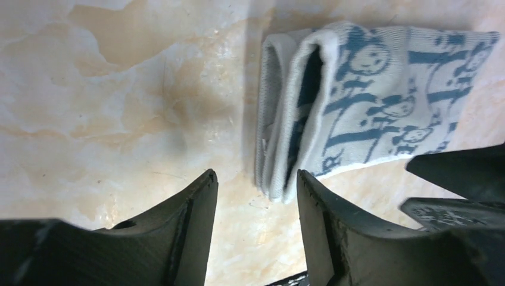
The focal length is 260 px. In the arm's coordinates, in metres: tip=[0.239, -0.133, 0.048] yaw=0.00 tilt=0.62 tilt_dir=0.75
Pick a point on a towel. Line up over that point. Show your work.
Towel: at (365, 89)
Spot straight below the gripper: (231, 149)
Gap right in the image ≈ 0.090 m
Gap up in the image ≈ 0.038 m
Image right, in the arm's axes = (cos(yaw), sin(yaw)) = (cos(0.00), sin(0.00)) = (1.000, 0.000)
Image up, in the arm's axes = (-sin(yaw), cos(yaw)) = (0.000, 1.000)
Move = gap right × image right + gap up × image up = 0.090 × (1.000, 0.000) + 0.038 × (0.000, 1.000) = (0.090, 0.038) m
Target = tip + move = (0.239, -0.133) + (0.090, 0.038) = (0.329, -0.095) m
Distance to move = √(0.090² + 0.038²) = 0.098 m
Lined up to begin with (within 0.02 m)? 0.098 ≥ 0.02, so no
